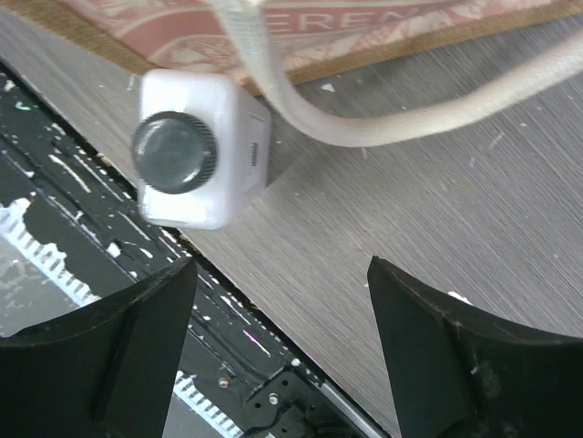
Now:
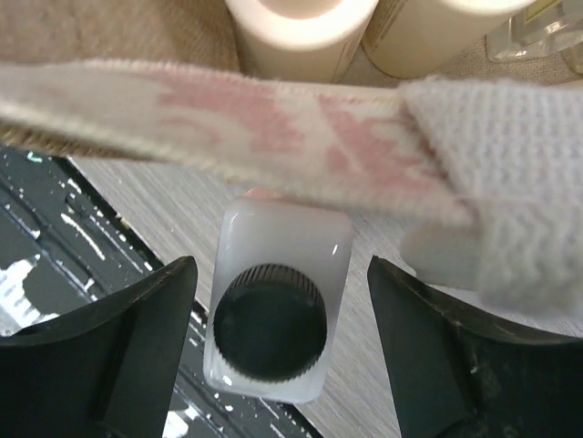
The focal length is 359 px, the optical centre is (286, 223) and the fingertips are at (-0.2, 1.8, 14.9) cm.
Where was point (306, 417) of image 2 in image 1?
[274, 323]
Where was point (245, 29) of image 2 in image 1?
out of view
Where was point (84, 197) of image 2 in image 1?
[68, 138]
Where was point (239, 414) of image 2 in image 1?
[215, 323]
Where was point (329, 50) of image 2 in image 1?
out of view
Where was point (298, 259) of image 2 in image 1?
[194, 110]
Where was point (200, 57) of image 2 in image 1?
out of view
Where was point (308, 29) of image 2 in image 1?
out of view
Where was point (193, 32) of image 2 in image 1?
out of view
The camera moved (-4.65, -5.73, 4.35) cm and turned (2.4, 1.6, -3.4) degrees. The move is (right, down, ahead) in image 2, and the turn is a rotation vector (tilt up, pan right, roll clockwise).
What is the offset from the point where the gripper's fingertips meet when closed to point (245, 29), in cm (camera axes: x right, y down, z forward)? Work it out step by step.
Same point in image 1: out of view, so can't triangulate
Estimated depth ≈ 15.0 cm
Right of the camera = (x − centre x) × depth ÷ focal length = (245 − 286) × 15.0 ÷ 359 = -1.7 cm
Down from the camera = (y − centre y) × depth ÷ focal length = (29 − 223) × 15.0 ÷ 359 = -8.1 cm
From the fingertips = (right, down, depth) − fingertips = (-1.7, -8.1, 15.0) − (-0.2, 1.8, 14.9) = (-1.5, -9.9, 0.1) cm
Between the fingers? no
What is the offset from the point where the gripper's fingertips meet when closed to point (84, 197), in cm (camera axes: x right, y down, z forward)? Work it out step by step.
Same point in image 1: (68, 138)
Lens distortion: small
Corrected for the turn = (68, 138) rotated by (-2.4, -1.6, 3.4) degrees = (61, 139)
Disparity in y = 139 − 197 = -58 px
Pixels from centre = 139 − 223 = -84 px
Depth = (focal length × move down − pixels from centre × move ahead) ÷ disparity = (359 × (-5.73) − (-84) × 4.35) ÷ (-58) = (-2057.07 − (-365.4)) ÷ (-58) = -1691.67 ÷ (-58) = 29.2 cm
Right of the camera ≈ -16.6 cm
Down from the camera ≈ -2.1 cm
From the fingertips = (right, down, depth) − fingertips = (-16.6, -2.1, 29.2) − (-0.2, 1.8, 14.9) = (-16.4, -3.9, 14.3) cm
Between the fingers? no
